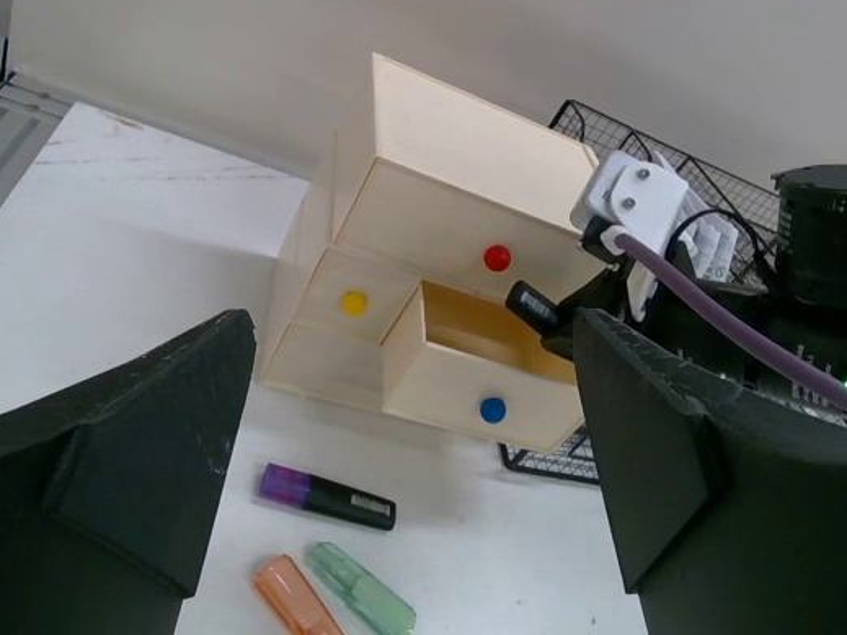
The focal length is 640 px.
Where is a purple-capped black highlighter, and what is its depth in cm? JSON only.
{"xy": [296, 488], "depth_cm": 45.8}
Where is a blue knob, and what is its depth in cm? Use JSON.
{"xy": [492, 407], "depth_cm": 45.7}
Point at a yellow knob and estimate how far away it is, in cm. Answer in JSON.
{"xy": [354, 301], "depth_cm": 47.3}
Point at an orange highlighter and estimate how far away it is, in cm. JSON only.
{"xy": [283, 581], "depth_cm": 40.7}
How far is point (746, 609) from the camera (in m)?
0.072
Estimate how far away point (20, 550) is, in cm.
6.7
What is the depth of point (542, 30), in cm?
72.2
